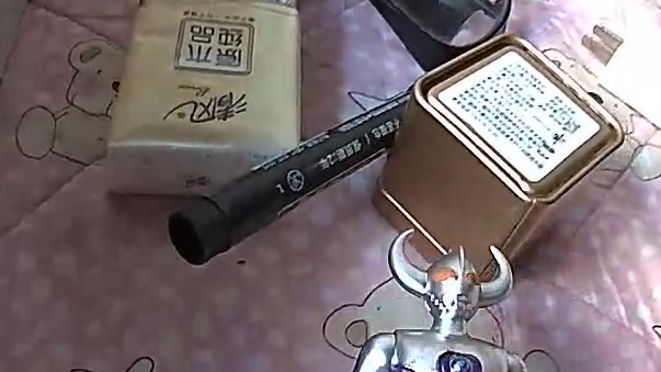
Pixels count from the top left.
(1) Of right or left, which half of the picture contains the gold box at pixel (499, 135)?
Solution: right
(2) If the gold box at pixel (499, 135) swapped spots with whatever lies at the centre of the frame, would the centre item head right or left?
Solution: right
